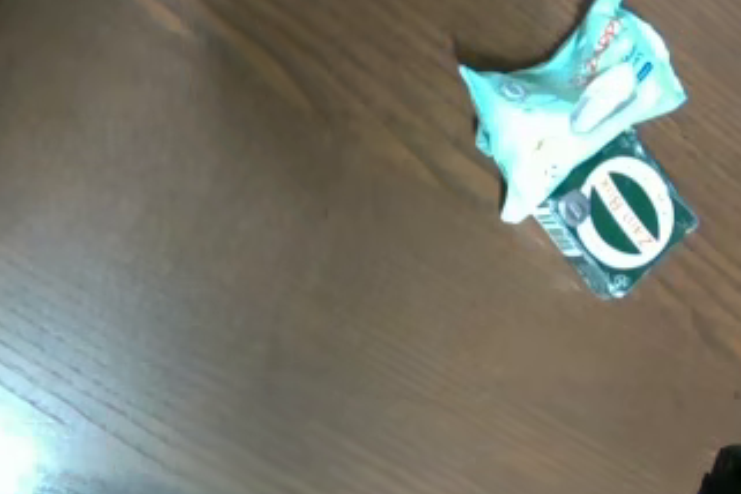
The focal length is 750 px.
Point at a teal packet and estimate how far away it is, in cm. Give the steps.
Pixel: (617, 215)
Endpoints: (568, 257), (667, 178)
Span in pixels = sqrt((667 - 568)**2 + (257 - 178)**2) = 127 px
Real span ~ 6.7 cm
Distance from the camera = focal length * real span / span in pixels = 750 * 6.7 / 127 = 39.6 cm
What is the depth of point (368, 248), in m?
0.369
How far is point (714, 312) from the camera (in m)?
0.416
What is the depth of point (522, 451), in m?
0.389
